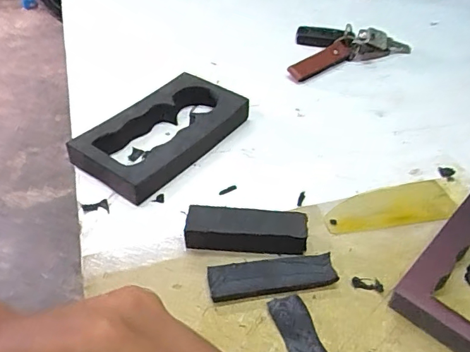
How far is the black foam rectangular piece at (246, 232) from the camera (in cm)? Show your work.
Edge pixels: (185, 226), (308, 234)
Physical size ≈ 8.6 cm
Size in pixels = √((308 − 185)² + (234 − 226)²) = 123 px
Focal length ≈ 460 px
Depth = focal length × physical size ÷ size in pixels = 460 × 8.6 ÷ 123 = 32.2 cm
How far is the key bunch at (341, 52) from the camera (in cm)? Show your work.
Edge pixels: (291, 77), (409, 46)
Physical size ≈ 13.3 cm
Size in pixels = √((409 − 291)² + (77 − 46)²) = 122 px
Depth = focal length × physical size ÷ size in pixels = 460 × 13.3 ÷ 122 = 50.1 cm
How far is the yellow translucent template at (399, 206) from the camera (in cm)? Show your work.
Edge pixels: (325, 220), (454, 201)
Physical size ≈ 9.9 cm
Size in pixels = √((454 − 325)² + (220 − 201)²) = 130 px
Depth = focal length × physical size ÷ size in pixels = 460 × 9.9 ÷ 130 = 35.0 cm
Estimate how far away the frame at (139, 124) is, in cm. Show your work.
Edge pixels: (96, 179), (238, 94)
Physical size ≈ 14.3 cm
Size in pixels = √((238 − 96)² + (179 − 94)²) = 165 px
Depth = focal length × physical size ÷ size in pixels = 460 × 14.3 ÷ 165 = 39.9 cm
